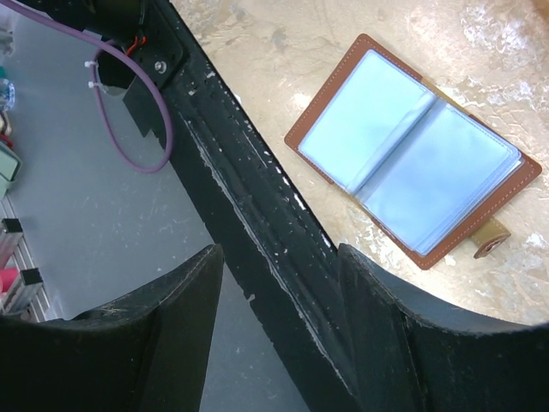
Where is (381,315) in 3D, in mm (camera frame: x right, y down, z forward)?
(25, 26, 85)

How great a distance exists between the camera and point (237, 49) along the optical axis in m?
0.333

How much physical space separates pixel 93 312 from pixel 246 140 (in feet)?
0.903

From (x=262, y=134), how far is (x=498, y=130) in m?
0.195

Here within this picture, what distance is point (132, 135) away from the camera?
423mm

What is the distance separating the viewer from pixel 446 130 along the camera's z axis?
9.28 inches

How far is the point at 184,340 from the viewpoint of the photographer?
93 millimetres

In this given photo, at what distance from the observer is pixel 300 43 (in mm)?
296

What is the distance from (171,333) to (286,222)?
0.779 ft

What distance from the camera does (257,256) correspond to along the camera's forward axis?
334 millimetres

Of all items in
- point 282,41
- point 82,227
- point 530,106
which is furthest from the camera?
point 82,227

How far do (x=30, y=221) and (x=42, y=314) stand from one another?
0.169 metres

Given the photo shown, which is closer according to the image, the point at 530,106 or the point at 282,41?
the point at 530,106

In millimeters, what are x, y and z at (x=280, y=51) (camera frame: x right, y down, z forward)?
(0, -147, 308)

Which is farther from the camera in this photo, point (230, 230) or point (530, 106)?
point (230, 230)

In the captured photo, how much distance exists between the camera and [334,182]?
0.906 feet

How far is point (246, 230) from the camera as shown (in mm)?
336
